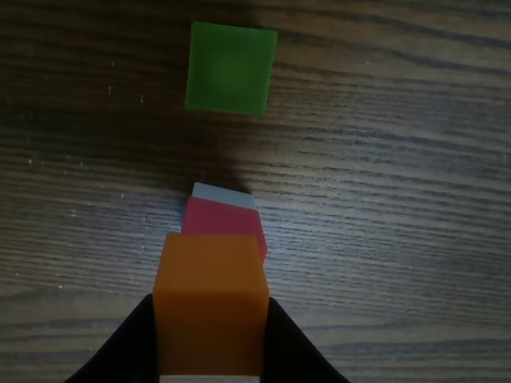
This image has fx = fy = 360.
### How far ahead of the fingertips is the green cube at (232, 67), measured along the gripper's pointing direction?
Something like 44 millimeters.

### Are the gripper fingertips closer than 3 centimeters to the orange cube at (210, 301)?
yes

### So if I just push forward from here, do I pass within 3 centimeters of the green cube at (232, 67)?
no

